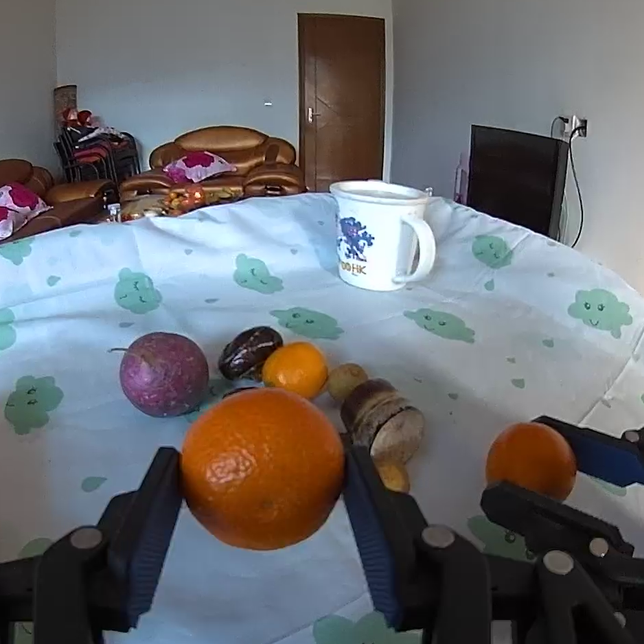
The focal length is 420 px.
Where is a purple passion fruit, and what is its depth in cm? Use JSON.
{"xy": [164, 373], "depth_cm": 22.1}
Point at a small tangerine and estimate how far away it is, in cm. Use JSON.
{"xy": [294, 369], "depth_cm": 24.2}
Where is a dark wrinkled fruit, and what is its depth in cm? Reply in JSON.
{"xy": [248, 352], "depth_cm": 25.7}
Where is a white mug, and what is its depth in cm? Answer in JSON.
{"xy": [380, 235], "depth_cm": 36.9}
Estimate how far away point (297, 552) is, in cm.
16.6
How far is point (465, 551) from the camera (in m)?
0.07
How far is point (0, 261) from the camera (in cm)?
36.2
